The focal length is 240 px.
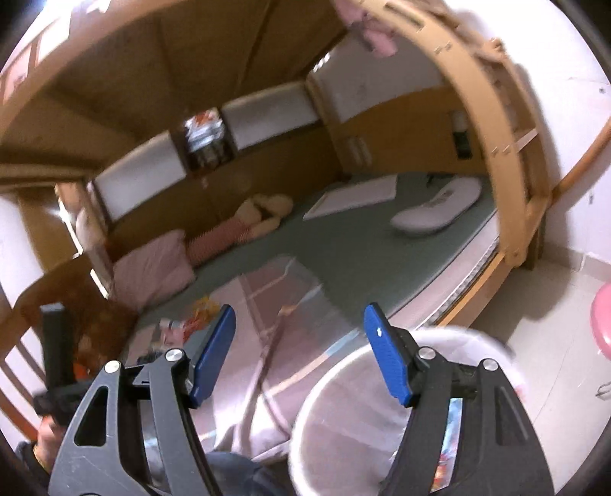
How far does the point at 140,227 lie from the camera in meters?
1.400

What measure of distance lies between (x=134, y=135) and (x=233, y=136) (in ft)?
2.394

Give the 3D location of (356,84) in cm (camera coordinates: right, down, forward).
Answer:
(34.4, -104.3, 119.9)

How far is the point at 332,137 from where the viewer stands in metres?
1.736

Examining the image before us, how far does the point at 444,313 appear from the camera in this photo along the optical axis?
390 mm

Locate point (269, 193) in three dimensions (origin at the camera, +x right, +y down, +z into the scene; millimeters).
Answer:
(-243, -404, 1681)

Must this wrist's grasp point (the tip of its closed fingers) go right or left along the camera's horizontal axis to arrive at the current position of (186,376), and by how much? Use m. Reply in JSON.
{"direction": "left", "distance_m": 0.044}

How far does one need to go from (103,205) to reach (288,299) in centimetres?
169.8

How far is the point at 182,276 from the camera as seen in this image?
3.501ft

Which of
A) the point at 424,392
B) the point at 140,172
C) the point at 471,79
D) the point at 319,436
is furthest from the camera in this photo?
the point at 140,172

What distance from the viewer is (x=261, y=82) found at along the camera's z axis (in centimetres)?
132.4

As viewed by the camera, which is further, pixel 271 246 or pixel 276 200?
pixel 276 200

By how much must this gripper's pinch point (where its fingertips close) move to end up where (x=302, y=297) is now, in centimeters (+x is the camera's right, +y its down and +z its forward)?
(-0.1, 8.8, 46.6)

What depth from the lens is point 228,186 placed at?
5.169 ft

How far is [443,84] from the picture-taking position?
70.4 cm

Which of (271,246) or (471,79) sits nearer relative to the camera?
(471,79)

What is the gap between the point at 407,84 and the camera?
89.7 centimetres

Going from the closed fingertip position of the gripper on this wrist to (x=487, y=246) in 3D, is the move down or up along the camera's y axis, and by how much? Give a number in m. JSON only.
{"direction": "up", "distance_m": 0.041}

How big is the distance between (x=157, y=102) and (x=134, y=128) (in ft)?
0.825

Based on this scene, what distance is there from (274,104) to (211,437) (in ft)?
6.402

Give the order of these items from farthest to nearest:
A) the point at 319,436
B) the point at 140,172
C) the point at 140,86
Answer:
the point at 140,172 → the point at 140,86 → the point at 319,436

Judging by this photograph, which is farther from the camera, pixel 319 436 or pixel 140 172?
pixel 140 172

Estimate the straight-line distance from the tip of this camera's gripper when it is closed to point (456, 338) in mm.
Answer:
239

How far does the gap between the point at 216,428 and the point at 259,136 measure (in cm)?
174.8

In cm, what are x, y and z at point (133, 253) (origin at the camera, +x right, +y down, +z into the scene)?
(-102.3, 2.8, 116.1)

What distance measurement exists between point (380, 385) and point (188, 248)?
124.0cm

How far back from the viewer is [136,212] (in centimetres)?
137.5
